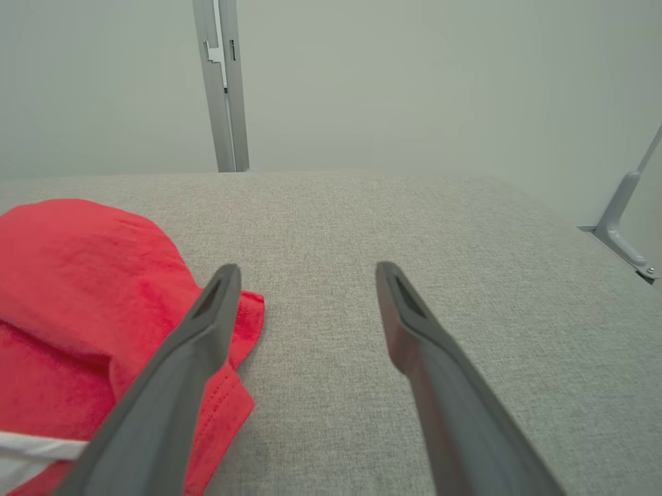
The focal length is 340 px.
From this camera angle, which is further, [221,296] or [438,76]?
[438,76]

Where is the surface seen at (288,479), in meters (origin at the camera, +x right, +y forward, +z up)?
(-0.021, 0.165, -0.114)

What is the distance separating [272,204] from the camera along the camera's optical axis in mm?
364

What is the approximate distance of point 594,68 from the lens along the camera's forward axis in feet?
2.460

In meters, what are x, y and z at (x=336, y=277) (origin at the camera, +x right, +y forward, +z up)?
(0.004, 0.274, -0.024)

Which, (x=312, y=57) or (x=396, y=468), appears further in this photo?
(x=312, y=57)

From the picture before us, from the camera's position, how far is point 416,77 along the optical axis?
0.718 metres

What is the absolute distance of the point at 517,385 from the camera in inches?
8.54

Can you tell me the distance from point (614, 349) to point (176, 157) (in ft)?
2.541

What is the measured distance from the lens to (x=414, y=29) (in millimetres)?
669

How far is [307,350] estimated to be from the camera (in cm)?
21.8

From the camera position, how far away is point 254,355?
21.1cm

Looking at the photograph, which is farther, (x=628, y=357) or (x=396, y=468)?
(x=628, y=357)

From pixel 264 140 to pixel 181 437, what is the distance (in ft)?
2.470

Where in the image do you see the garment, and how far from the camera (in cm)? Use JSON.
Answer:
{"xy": [48, 289], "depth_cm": 14.1}

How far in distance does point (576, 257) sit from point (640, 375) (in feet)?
0.428

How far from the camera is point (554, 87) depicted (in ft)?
2.508

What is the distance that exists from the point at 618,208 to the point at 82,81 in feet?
4.286
